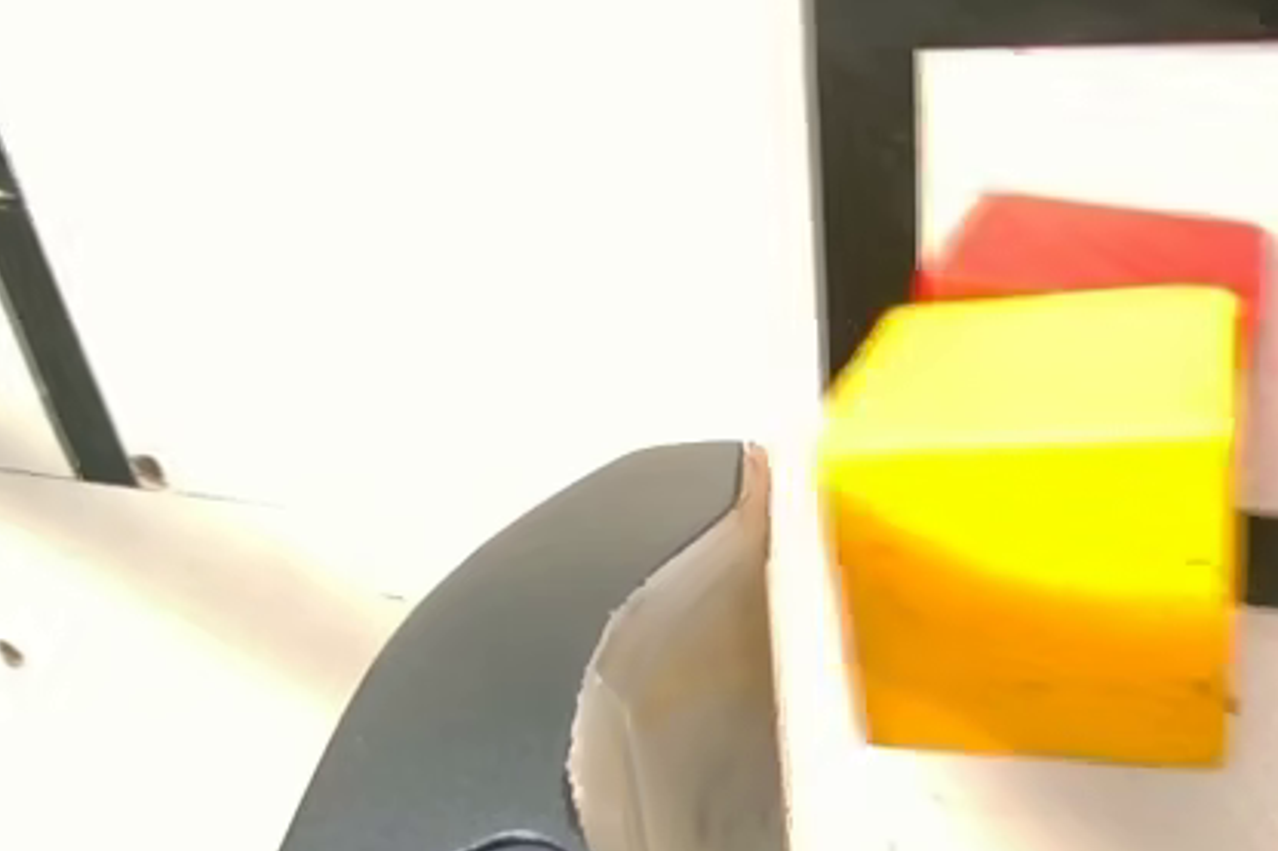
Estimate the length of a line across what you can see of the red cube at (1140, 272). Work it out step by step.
True span ≈ 4.5 cm
Edge pixels: (953, 234), (1266, 298)
Apparent span = √((1266 - 953)² + (298 - 234)²) = 319 px
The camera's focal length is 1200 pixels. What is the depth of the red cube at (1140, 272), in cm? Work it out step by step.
Distance = focal length · true span / apparent span = 1200 · 4.5 / 319 = 16.9 cm
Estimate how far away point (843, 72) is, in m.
0.179
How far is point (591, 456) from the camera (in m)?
0.231
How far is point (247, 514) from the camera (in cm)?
27.3
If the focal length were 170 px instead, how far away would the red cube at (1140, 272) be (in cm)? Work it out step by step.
Distance = focal length · true span / apparent span = 170 · 4.5 / 319 = 2.4 cm
